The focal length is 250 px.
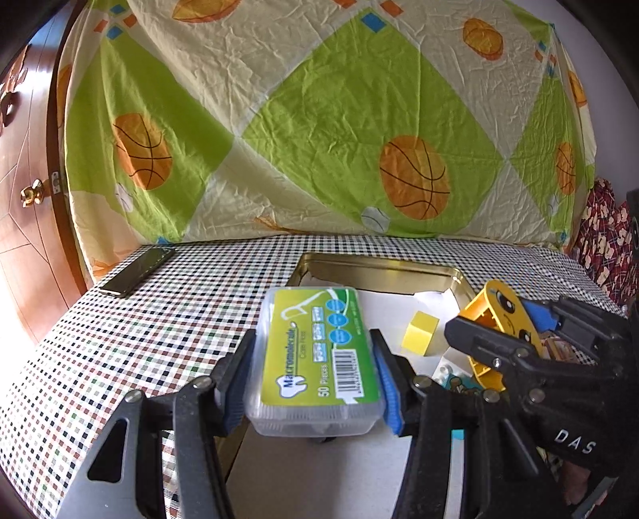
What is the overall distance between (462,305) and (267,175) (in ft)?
1.20

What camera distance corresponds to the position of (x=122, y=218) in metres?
0.40

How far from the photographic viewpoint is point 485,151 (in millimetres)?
361

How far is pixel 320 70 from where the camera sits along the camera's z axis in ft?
0.96

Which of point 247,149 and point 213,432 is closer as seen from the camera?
point 213,432

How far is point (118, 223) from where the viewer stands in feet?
1.34

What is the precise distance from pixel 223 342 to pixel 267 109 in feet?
1.14

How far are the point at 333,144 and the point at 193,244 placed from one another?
1.071ft

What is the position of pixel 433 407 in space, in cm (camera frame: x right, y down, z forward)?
(3.8, 4.3, 6.2)

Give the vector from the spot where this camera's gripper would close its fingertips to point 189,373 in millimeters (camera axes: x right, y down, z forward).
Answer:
(-112, 56, 59)

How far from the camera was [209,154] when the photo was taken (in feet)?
1.20

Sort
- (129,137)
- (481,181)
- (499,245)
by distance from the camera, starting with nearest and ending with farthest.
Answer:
(129,137) < (481,181) < (499,245)

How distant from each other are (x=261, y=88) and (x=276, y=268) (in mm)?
299

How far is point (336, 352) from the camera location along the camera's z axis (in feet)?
0.32

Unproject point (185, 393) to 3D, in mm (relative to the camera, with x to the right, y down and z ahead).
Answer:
(-43, 41, 68)

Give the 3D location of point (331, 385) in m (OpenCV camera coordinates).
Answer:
(0.007, 0.042, 0.084)

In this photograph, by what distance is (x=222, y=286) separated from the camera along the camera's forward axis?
319 millimetres

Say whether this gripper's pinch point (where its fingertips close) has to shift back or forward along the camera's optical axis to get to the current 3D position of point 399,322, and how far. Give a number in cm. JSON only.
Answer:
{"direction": "forward", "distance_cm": 11.8}

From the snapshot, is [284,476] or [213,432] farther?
[284,476]

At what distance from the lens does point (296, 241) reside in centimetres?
45.3

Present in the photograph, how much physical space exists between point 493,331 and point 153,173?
50.9 centimetres

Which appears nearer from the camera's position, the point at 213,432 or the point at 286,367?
the point at 213,432

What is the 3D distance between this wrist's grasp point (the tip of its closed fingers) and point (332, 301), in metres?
0.03

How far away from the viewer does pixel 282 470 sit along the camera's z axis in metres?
0.12

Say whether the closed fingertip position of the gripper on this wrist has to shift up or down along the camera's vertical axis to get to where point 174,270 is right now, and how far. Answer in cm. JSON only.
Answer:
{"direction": "up", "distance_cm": 4.0}

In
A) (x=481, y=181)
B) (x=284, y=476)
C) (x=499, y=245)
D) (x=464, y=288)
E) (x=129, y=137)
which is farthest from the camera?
(x=499, y=245)

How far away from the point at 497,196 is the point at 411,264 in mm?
362
